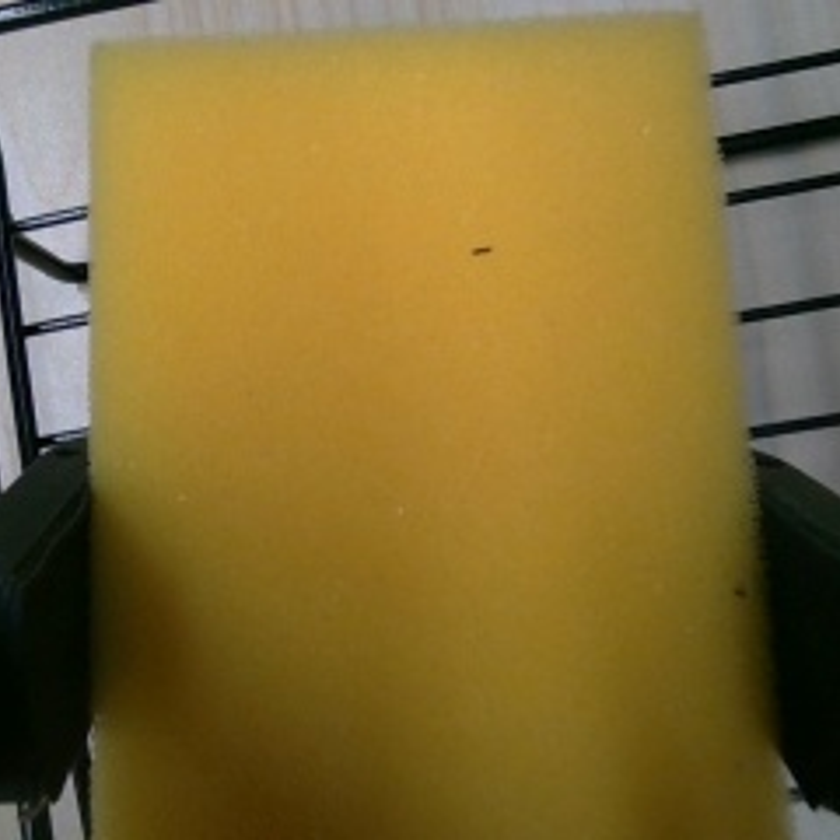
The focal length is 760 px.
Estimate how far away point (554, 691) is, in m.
0.07
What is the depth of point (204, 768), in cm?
6.7
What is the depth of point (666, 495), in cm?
6.7
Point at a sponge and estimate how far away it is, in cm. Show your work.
Pixel: (411, 456)
Edges: (92, 432), (739, 426)
Size in the image = √((739 - 92)² + (432 - 426)²) = 647 px
Physical size ≈ 5.9 cm
Depth = focal length · physical size / size in the image = 760 · 5.9 / 647 = 6.9 cm
